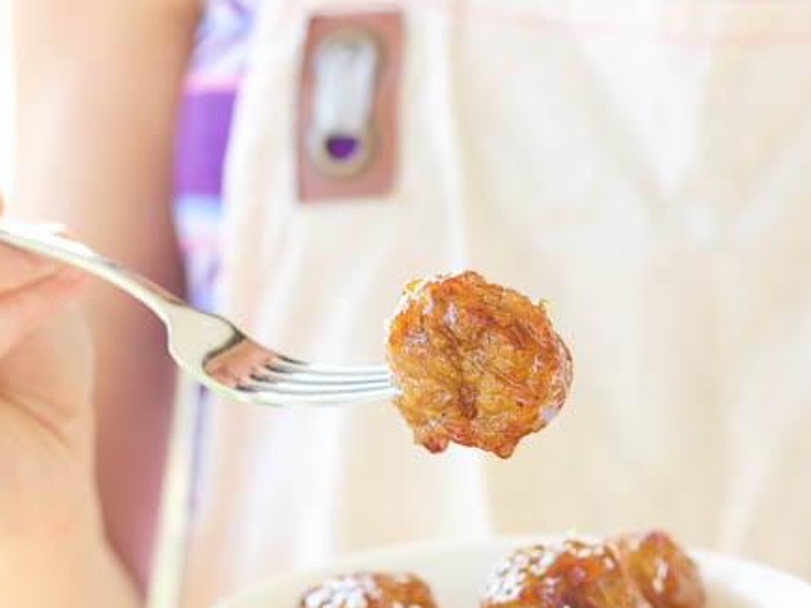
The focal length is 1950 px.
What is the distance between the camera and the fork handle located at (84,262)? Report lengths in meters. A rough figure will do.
0.51 m.
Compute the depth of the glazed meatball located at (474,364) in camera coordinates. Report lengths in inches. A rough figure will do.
20 in.
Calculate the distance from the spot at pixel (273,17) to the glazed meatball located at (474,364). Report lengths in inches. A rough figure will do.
10 in.
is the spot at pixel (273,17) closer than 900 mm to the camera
Yes.
